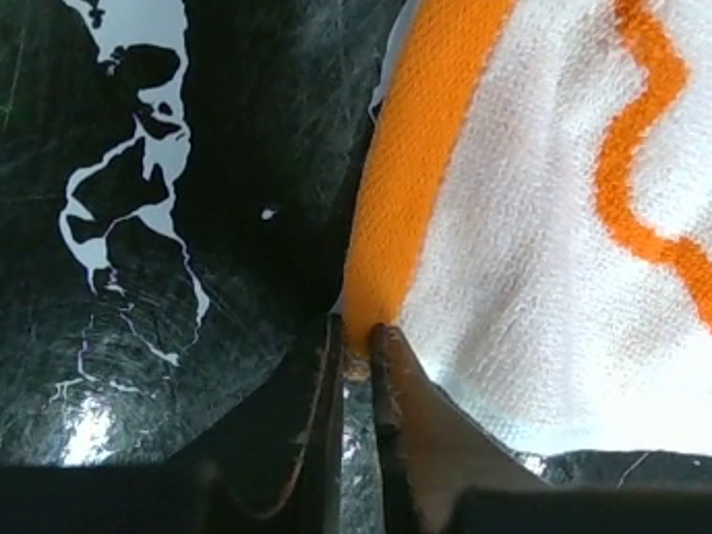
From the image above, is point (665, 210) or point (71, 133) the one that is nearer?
point (71, 133)

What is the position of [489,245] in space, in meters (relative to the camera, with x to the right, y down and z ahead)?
(0.024, -0.004, 0.146)

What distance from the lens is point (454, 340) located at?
15.6 cm

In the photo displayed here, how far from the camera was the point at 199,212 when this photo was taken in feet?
0.430

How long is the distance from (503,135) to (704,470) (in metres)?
0.121

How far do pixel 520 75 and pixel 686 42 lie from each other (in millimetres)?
29

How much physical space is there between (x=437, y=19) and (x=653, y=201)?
0.186 ft

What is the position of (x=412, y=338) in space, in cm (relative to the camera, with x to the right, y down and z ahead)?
(1.1, 1.3, 15.4)

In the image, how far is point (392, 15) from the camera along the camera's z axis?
0.398ft

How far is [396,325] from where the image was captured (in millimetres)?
146

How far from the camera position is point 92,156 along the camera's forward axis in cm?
12.2

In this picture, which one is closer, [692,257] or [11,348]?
[11,348]

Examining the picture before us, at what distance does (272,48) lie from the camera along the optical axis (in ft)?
0.393

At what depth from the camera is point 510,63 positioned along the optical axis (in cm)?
12.7

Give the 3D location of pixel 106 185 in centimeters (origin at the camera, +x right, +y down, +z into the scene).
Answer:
(-3.8, -1.3, 12.5)

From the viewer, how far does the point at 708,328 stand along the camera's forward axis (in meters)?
0.168

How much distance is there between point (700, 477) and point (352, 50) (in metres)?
0.149

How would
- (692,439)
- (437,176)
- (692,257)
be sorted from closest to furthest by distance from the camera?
(437,176) < (692,257) < (692,439)

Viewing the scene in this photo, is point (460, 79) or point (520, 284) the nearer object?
point (460, 79)

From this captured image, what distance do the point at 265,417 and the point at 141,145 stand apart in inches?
1.93

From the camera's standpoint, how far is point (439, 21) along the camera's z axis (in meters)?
0.120

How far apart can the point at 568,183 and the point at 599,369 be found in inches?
1.76

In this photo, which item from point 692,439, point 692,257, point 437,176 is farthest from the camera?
point 692,439
